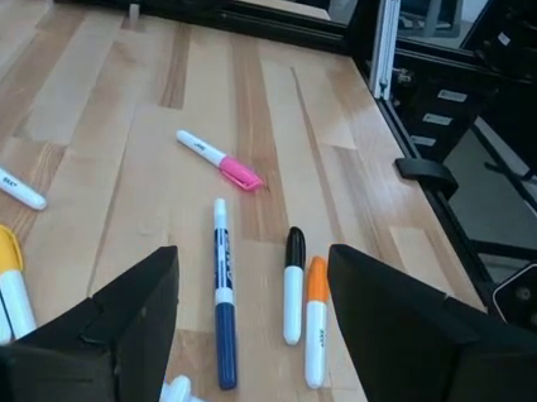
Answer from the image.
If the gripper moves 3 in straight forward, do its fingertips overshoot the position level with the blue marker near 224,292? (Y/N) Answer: N
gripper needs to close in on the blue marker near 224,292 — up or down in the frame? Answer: down
